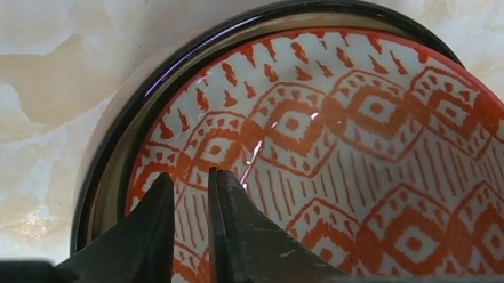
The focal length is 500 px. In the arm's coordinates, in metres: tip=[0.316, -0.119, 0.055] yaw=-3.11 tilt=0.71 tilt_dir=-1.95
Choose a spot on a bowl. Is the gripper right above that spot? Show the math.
Bowl: at (378, 152)
Where the gripper would land: (162, 146)
Offset right in the picture ~ 0.048 m
Offset up in the picture ~ 0.011 m
Picture right, in the arm's axes = (cos(yaw), sin(yaw)) = (cos(-3.11), sin(-3.11)) = (-1.000, -0.032)
Picture up, in the arm's axes = (-sin(yaw), cos(yaw)) = (0.032, -1.000)
Move = offset right * picture right + offset up * picture up = 0.048 * (-1.000, -0.032) + 0.011 * (0.032, -1.000) = (-0.048, -0.013) m
Goal = tip + move = (0.316, -0.119) + (-0.048, -0.013) = (0.268, -0.132) m
Distance to move = sqrt((-0.048)**2 + (-0.013)**2) = 0.050 m
Lined up (within 0.02 m)? 0.050 >= 0.02, so no
